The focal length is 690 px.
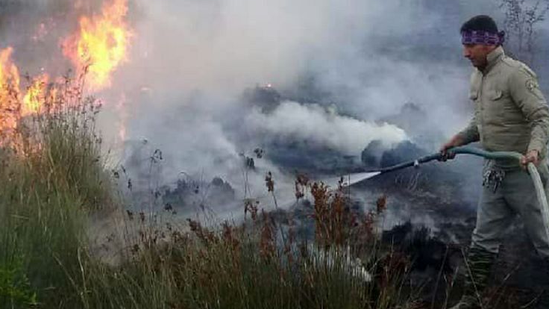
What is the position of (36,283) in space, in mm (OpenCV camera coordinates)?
(-1332, 720, 3827)

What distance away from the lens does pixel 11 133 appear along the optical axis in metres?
6.38

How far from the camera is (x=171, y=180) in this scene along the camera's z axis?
7461mm

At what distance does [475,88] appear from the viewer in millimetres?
5165

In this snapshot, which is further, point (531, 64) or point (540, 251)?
point (531, 64)

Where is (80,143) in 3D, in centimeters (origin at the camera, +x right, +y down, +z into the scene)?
(-172, -10, 607)

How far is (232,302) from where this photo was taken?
291 cm

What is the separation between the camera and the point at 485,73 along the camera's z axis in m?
5.04

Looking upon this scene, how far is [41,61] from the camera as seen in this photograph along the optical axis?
1067 cm

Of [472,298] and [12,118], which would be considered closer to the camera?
[472,298]

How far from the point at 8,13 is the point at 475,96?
11.1 m

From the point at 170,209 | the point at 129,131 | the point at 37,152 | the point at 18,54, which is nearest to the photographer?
the point at 170,209

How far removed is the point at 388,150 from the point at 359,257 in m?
4.99

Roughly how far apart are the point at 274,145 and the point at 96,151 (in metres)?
3.51

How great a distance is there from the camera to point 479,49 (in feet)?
16.1

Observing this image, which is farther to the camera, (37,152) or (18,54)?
(18,54)

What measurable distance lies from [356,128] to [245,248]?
20.1 feet

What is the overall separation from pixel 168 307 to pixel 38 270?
119 centimetres

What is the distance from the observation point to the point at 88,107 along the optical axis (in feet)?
29.2

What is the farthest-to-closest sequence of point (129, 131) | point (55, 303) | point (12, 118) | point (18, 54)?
point (18, 54) > point (129, 131) > point (12, 118) > point (55, 303)

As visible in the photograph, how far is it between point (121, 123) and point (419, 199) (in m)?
4.22

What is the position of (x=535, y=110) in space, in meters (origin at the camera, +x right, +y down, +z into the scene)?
(1.71, -0.29, 4.66)

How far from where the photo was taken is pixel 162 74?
11.4 m
